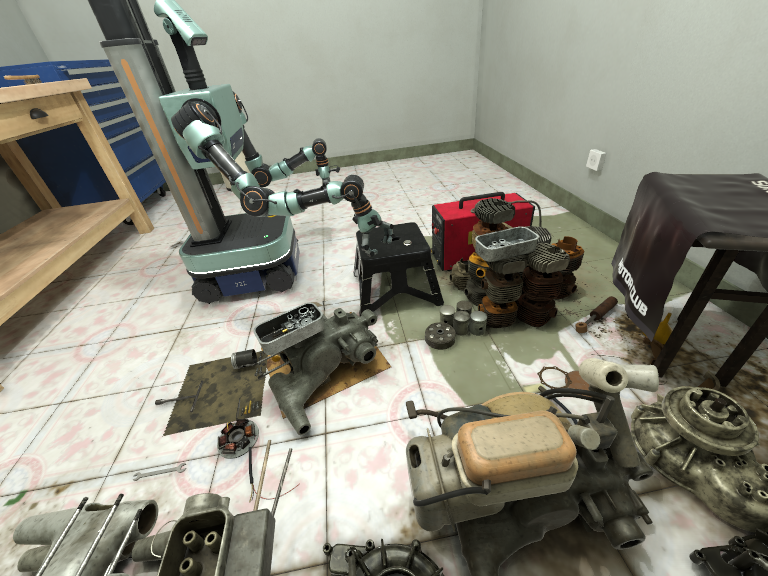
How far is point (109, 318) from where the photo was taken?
1506mm

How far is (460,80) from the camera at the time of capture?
2.853 metres

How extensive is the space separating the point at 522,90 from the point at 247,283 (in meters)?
2.148

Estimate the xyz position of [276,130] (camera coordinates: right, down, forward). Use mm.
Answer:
(-917, -1343, 2856)

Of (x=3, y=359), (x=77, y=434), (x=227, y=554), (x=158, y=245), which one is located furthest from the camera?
(x=158, y=245)

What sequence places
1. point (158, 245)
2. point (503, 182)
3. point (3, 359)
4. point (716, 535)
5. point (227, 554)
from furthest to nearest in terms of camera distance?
point (503, 182) → point (158, 245) → point (3, 359) → point (716, 535) → point (227, 554)

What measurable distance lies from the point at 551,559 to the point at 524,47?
2610 mm

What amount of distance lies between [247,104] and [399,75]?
4.147 ft

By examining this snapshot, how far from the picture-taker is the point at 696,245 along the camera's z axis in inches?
39.99

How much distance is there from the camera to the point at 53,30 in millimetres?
2301

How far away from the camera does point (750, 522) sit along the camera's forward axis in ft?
2.220

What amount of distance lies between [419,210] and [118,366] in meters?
1.716

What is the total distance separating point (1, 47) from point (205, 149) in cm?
226.8

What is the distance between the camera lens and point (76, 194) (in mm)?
2188

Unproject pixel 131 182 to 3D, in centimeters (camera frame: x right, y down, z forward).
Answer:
(-175.4, -73.3, 232.7)

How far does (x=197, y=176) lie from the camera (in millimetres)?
1353

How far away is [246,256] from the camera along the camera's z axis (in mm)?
1408

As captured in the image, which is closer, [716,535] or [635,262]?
[716,535]

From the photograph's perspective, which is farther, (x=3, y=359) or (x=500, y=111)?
(x=500, y=111)

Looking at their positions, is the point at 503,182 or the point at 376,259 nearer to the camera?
the point at 376,259

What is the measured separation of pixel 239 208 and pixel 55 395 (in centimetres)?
163.1

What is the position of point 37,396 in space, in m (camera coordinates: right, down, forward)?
(-1.210, 0.379, 1.170)

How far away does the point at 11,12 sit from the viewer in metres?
2.150
